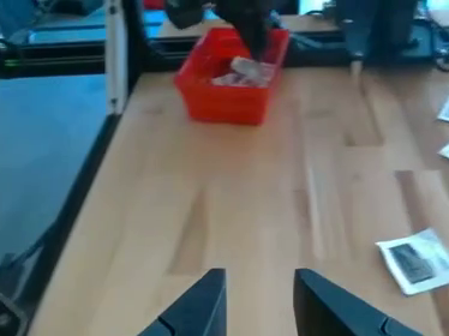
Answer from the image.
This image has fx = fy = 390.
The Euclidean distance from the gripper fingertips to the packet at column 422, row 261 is 26.6 cm.
